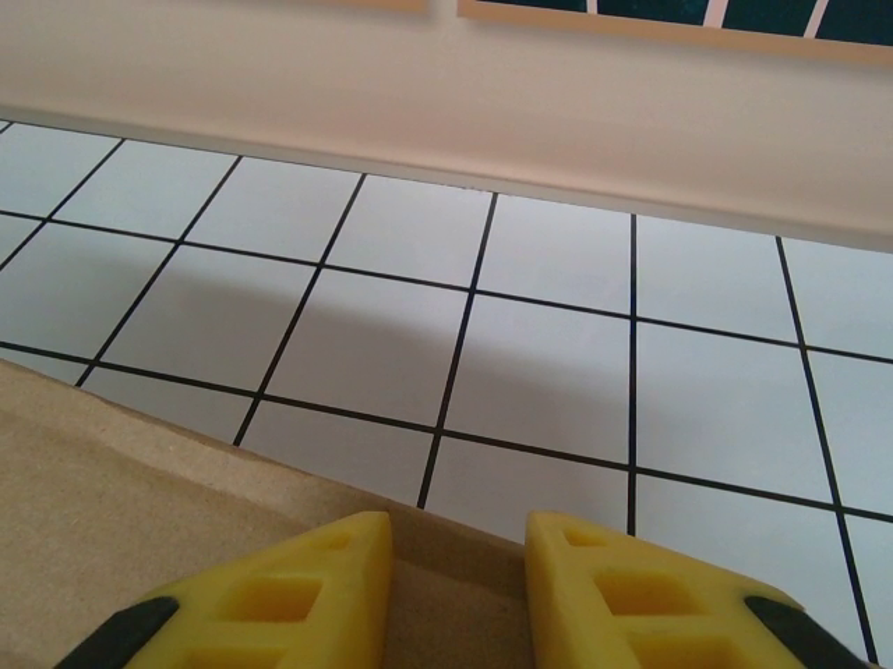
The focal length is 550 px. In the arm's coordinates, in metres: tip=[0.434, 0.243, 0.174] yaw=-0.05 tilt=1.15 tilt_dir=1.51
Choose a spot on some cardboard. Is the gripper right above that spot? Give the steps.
Cardboard: at (122, 502)
Spot straight below the gripper: (458, 550)
Offset right in the image ≈ -0.069 m
Offset up in the image ≈ 0.014 m
Image right, in the arm's axes = (cos(yaw), sin(yaw)) = (cos(-0.05), sin(-0.05)) = (0.999, -0.050)
Image up, in the arm's axes = (-sin(yaw), cos(yaw)) = (0.050, 0.999)
Move = offset right × image right + offset up × image up = -0.069 × (0.999, -0.050) + 0.014 × (0.050, 0.999) = (-0.068, 0.017) m
Goal = tip + move = (0.434, 0.243) + (-0.068, 0.017) = (0.366, 0.260) m
Distance to move = √((-0.068)² + 0.017²) = 0.070 m
Lined up (within 0.02 m)? 0.070 ≥ 0.02, so no
